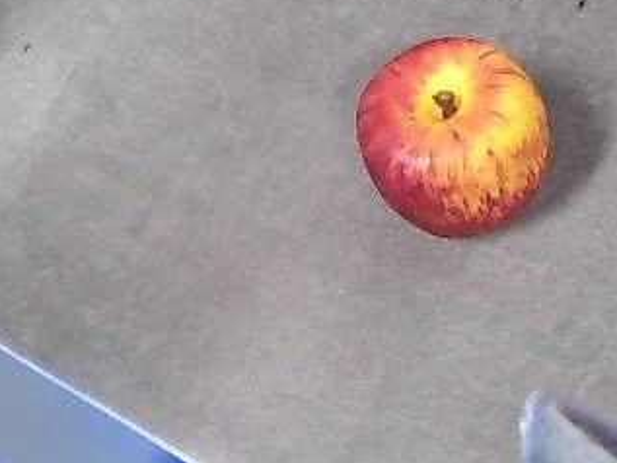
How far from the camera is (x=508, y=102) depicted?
1.044 ft

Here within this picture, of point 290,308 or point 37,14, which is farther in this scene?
point 37,14

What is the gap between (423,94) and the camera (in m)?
0.333

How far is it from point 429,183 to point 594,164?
83 millimetres

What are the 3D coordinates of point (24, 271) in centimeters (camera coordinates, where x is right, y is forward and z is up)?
(-14.5, 43.9, -2.0)

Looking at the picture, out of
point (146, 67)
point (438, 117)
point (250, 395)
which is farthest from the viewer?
point (146, 67)

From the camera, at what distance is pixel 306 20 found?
1.451 ft

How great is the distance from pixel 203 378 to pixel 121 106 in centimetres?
16.0

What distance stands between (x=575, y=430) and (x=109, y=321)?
318 mm

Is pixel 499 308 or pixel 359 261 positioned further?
pixel 359 261

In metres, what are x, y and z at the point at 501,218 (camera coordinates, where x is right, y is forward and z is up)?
(0.073, 0.345, 0.005)

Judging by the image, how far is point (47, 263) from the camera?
436 millimetres

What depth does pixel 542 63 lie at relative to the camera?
393mm

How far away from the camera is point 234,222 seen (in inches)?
16.18

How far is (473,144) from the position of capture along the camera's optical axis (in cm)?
31.7

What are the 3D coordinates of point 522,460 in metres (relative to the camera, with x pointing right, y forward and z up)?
(0.079, 0.333, -0.085)

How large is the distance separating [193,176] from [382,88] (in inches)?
4.92

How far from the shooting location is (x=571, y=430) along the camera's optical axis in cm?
12.3

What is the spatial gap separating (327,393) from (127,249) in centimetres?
12.8

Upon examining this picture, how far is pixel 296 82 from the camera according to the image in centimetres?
43.0

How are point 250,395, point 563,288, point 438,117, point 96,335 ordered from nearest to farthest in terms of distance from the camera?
point 438,117 < point 563,288 < point 250,395 < point 96,335

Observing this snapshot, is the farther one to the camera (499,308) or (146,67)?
(146,67)

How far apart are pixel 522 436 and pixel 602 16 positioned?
184 millimetres
